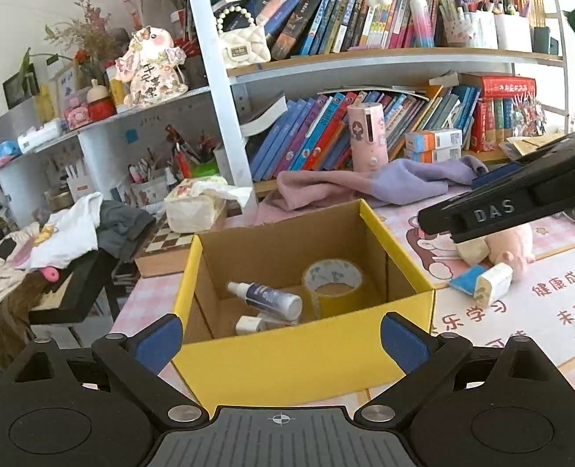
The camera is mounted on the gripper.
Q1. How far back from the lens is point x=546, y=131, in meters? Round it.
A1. Maybe 0.73m.

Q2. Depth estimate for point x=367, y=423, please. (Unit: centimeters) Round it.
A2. I'd say 6cm.

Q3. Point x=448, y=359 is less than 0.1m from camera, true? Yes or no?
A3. Yes.

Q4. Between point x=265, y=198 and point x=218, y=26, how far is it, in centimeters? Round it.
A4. My estimate is 41cm.

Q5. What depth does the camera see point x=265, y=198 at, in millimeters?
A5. The depth is 735mm.

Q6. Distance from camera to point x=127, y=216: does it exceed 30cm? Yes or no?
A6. Yes.

